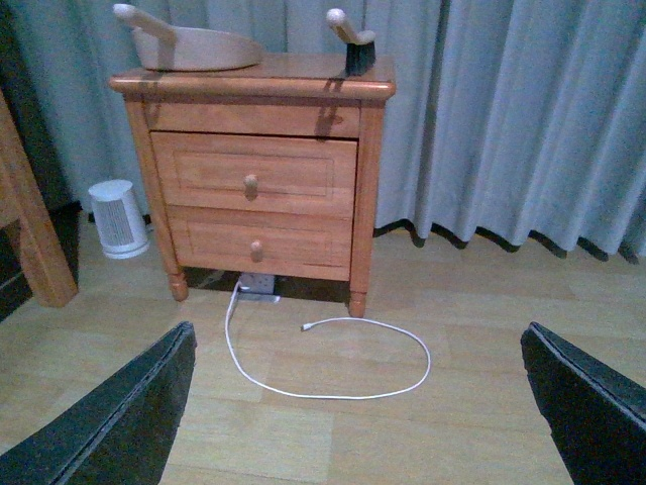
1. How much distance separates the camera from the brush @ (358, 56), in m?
From where the picture was taken, the brush @ (358, 56) is about 0.686 meters away.
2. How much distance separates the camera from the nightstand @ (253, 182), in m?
From where the picture was taken, the nightstand @ (253, 182) is about 0.729 meters away.
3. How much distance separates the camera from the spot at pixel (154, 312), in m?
From where the picture was taken, the spot at pixel (154, 312) is about 0.924 meters away.
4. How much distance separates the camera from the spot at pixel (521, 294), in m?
From where the picture was taken, the spot at pixel (521, 294) is about 1.002 meters away.
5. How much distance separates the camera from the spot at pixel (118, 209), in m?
From where the picture was taken, the spot at pixel (118, 209) is about 1.022 meters away.
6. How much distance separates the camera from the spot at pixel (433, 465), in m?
From where the picture was taken, the spot at pixel (433, 465) is about 0.627 meters away.
